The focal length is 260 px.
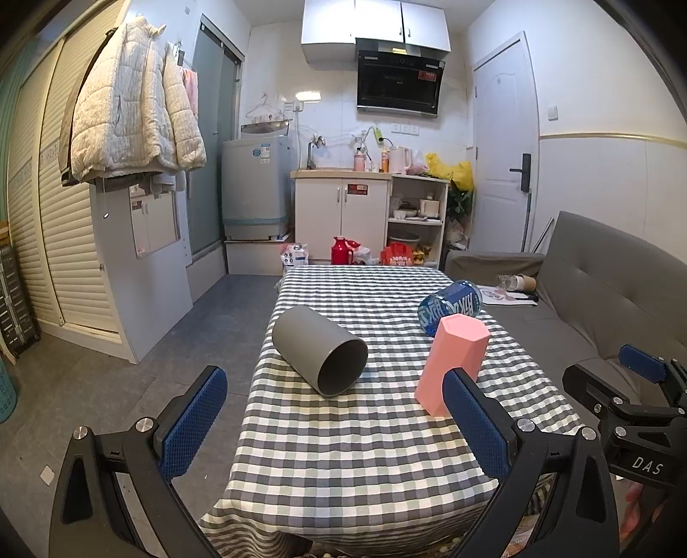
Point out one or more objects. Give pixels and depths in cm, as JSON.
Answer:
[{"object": "desk", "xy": [364, 450], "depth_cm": 21.1}, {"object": "blue bottle", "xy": [450, 306], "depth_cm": 34.6}, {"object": "grey cup", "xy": [320, 349], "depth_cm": 25.3}, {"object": "pink cup", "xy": [453, 359], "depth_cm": 22.2}]

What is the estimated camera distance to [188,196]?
1.434m

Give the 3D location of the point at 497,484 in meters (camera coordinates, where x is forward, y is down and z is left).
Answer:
(0.155, 0.170, -0.145)

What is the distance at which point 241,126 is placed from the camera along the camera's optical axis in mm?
1953

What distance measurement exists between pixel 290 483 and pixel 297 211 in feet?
6.436

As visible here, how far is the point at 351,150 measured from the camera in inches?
82.32

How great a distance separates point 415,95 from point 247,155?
1518 mm

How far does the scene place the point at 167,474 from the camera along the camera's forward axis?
0.053 m

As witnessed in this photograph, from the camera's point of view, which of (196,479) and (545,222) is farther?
(545,222)

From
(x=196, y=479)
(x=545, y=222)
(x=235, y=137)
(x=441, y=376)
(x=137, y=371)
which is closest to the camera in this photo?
(x=441, y=376)

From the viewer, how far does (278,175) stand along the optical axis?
69.92 inches

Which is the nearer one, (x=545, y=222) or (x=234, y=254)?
(x=545, y=222)

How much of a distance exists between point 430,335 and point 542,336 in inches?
27.15

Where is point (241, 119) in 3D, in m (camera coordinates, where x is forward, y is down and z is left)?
(1.983, -1.650, 0.869)

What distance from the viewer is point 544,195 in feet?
3.504

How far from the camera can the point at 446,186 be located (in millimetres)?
1878

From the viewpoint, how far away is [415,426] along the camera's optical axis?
0.234m

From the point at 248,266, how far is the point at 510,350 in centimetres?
199.8
